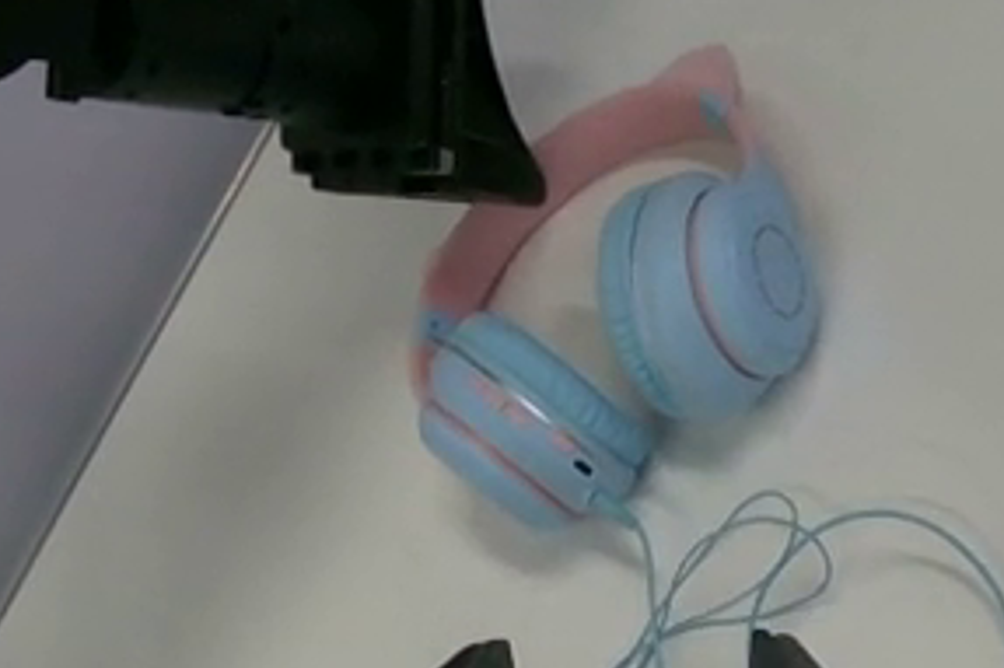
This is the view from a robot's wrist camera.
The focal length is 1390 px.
> left or right: which way does the headphones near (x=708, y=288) go to reach the light-blue earcup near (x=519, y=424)?
A: right
B: left
B: left
> Which way in the image, up or down, should the robot move the light-blue earcup to put it at the headphones?
A: down
B: up
B: up
> Would the pink headband have to shift to the right or to the left to be centred horizontally in the shot?
A: right
B: left
B: left
